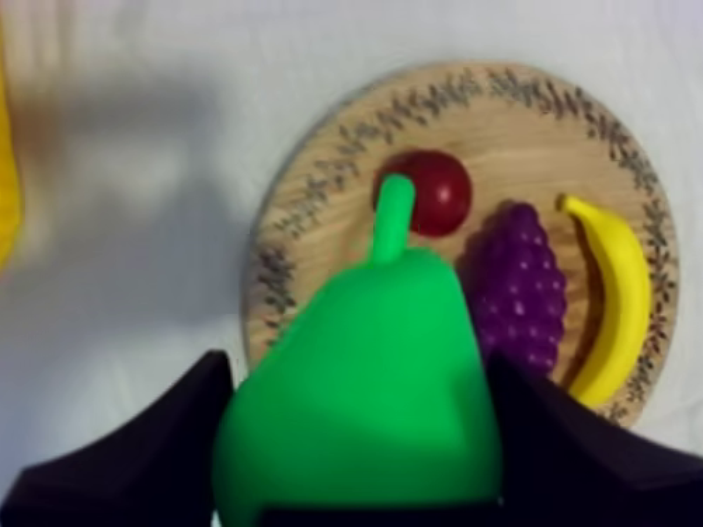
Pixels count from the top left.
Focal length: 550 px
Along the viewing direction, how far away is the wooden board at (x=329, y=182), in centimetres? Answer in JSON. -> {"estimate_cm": 32.1}
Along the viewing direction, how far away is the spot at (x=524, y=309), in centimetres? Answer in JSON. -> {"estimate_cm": 31.5}
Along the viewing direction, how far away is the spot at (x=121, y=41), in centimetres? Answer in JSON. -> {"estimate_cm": 29.7}
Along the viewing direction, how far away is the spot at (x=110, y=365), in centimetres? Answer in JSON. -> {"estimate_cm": 32.2}
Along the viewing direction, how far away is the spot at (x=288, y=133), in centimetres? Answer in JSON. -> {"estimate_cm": 32.5}
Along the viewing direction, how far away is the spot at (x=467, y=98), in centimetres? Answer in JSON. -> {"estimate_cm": 32.7}
